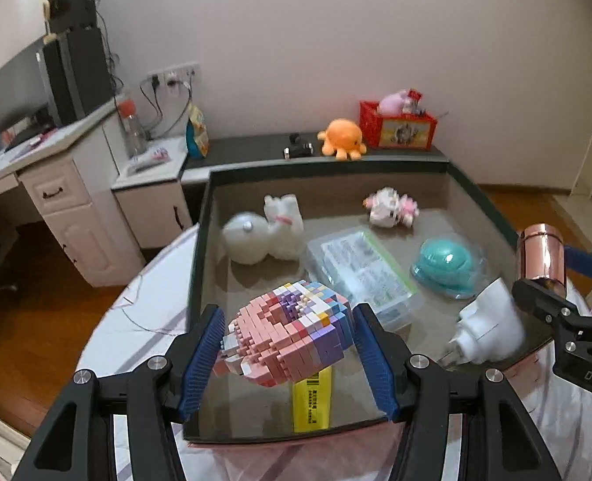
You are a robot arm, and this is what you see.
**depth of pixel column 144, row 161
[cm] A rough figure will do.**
96 centimetres

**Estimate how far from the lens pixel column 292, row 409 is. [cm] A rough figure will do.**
15 centimetres

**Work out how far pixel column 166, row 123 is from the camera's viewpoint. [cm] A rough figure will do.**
107 centimetres

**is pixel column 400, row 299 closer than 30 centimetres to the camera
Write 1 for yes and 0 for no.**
1

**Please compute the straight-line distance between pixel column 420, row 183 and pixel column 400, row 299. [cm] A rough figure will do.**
17 centimetres

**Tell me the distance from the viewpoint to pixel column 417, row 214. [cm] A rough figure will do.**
26 centimetres

